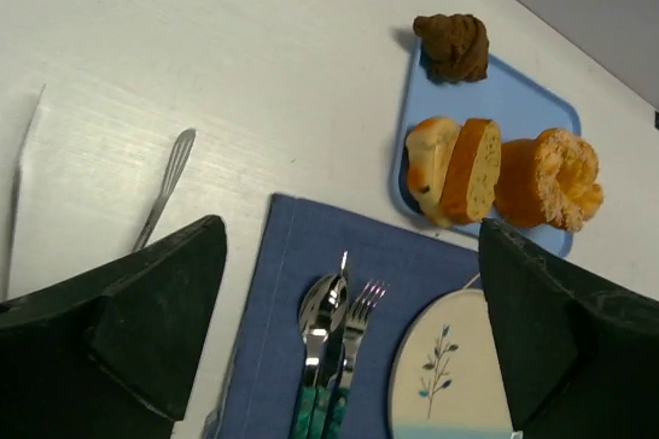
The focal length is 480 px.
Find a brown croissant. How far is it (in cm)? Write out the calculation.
Pixel: (455, 42)
Endpoints: (423, 48), (488, 48)
Size in pixels = 488 - 423 = 65 px
Physical size ~ 6.9 cm
Depth = focal length * physical size / size in pixels = 480 * 6.9 / 65 = 51.0 cm
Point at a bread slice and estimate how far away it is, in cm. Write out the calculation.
Pixel: (474, 164)
Endpoints: (461, 224), (486, 119)
Size in pixels = sqrt((486 - 461)**2 + (224 - 119)**2) = 108 px
Physical size ~ 10.8 cm
Depth = focal length * physical size / size in pixels = 480 * 10.8 / 108 = 48.0 cm
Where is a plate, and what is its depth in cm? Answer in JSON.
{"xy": [450, 414], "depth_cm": 48.5}
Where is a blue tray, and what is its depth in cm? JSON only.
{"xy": [506, 98], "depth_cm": 59.8}
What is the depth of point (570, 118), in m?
0.672
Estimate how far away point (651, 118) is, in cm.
82.1
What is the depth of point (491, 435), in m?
0.514
